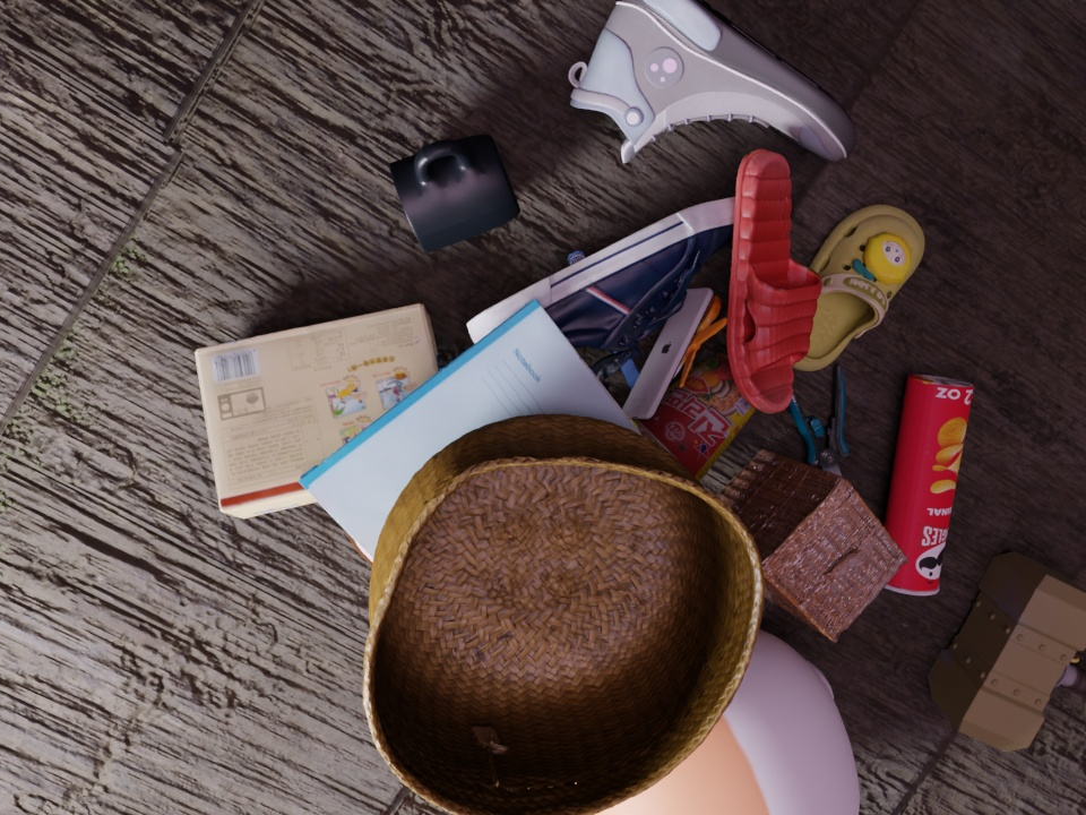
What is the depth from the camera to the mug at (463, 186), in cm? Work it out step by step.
Edges: (402, 208), (506, 169)
Actual size across the view ~ 9.9 cm
Size in pixels = sqrt((506 - 402)**2 + (208 - 169)**2) = 111 px
Focal length ~ 1040 px
Distance from the camera = focal length * actual size / size in pixels = 1040 * 9.9 / 111 = 92.8 cm
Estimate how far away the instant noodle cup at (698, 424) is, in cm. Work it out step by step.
Edges: (725, 354), (648, 431)
Actual size across the view ~ 10.7 cm
Size in pixels = sqrt((725 - 648)**2 + (431 - 354)**2) = 109 px
Distance from the camera = focal length * actual size / size in pixels = 1040 * 10.7 / 109 = 102.1 cm
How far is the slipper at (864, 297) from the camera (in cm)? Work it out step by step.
Edges: (902, 209), (797, 369)
Actual size across the view ~ 18.9 cm
Size in pixels = sqrt((902 - 797)**2 + (369 - 209)**2) = 191 px
Distance from the camera = focal length * actual size / size in pixels = 1040 * 18.9 / 191 = 102.9 cm
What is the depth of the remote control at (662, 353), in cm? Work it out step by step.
Edges: (703, 287), (637, 419)
Actual size across the view ~ 14.2 cm
Size in pixels = sqrt((703 - 637)**2 + (419 - 287)**2) = 148 px
Distance from the camera = focal length * actual size / size in pixels = 1040 * 14.2 / 148 = 99.8 cm
